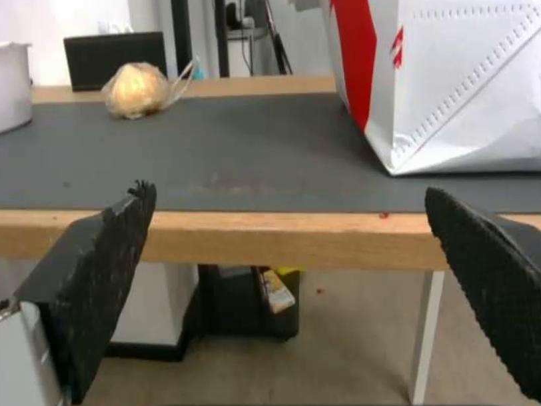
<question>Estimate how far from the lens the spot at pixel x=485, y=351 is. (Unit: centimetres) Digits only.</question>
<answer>116.1</answer>
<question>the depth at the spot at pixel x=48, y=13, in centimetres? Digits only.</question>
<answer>87.0</answer>
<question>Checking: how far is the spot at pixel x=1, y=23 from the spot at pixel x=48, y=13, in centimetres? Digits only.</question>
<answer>14.6</answer>
